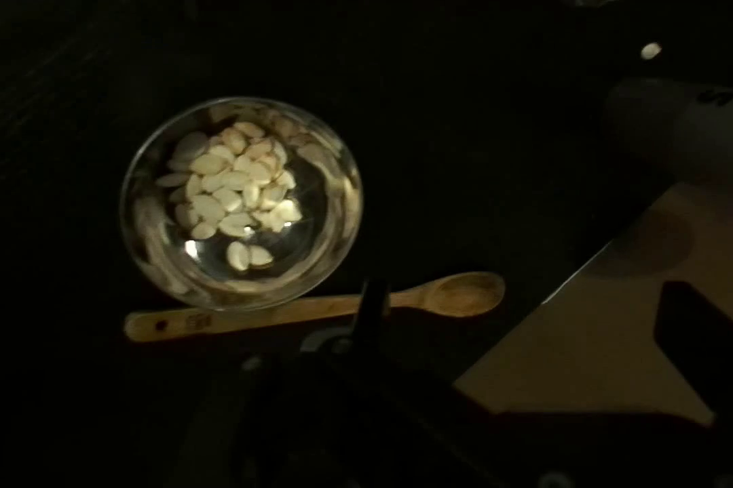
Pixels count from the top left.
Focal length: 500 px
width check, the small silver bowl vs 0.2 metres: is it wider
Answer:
No
